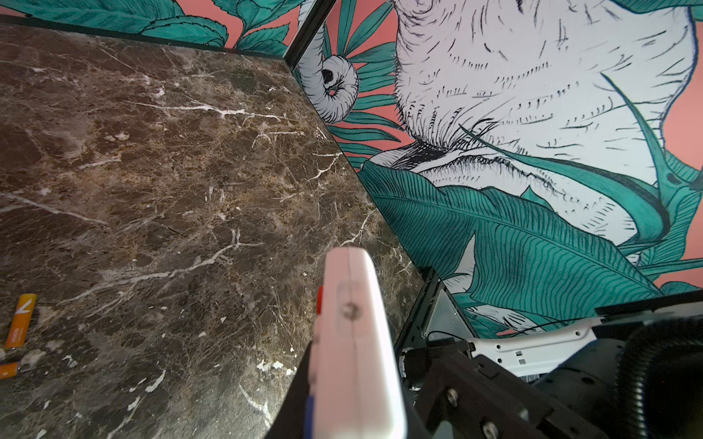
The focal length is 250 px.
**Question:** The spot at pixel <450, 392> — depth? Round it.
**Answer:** 0.13 m

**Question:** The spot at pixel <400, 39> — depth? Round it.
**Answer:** 0.59 m

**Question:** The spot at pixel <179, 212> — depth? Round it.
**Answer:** 0.36 m

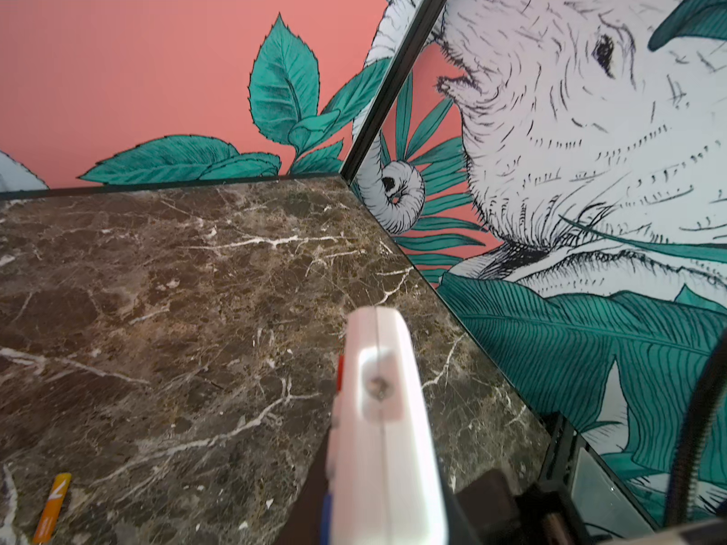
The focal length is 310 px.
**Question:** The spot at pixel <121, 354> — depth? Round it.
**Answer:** 0.35 m

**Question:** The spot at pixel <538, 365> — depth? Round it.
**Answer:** 0.64 m

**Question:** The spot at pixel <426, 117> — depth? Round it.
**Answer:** 0.67 m

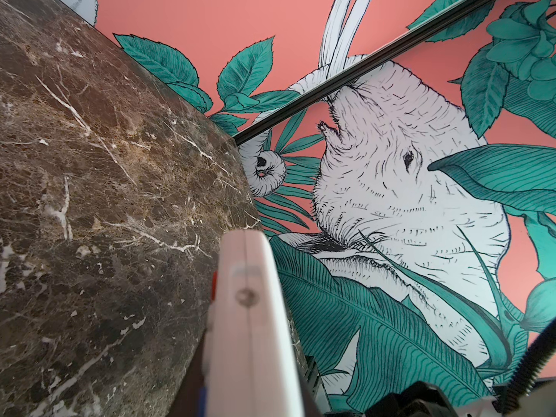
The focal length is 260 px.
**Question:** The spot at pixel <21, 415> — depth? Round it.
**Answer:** 0.17 m

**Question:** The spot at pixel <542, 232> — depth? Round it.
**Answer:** 0.72 m

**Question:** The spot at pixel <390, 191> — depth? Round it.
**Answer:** 0.82 m

